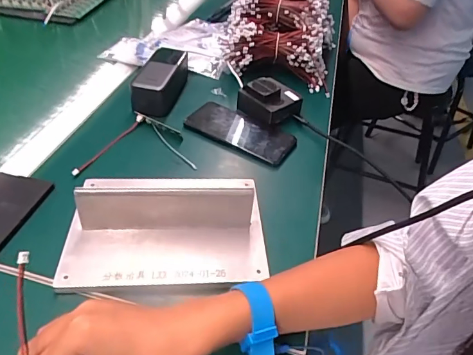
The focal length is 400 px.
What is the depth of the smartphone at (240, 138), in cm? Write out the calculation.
Edges: (193, 111), (289, 153)
Real size across the line of sight ≈ 15.2 cm
Size in the image = √((289 - 193)² + (153 - 111)²) = 105 px
Depth = focal length · real size / size in the image = 400 · 15.2 / 105 = 57.9 cm
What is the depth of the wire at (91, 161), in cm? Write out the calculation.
Edges: (73, 175), (143, 115)
Real size across the line of sight ≈ 12.6 cm
Size in the image = √((143 - 73)² + (175 - 115)²) = 92 px
Depth = focal length · real size / size in the image = 400 · 12.6 / 92 = 54.8 cm
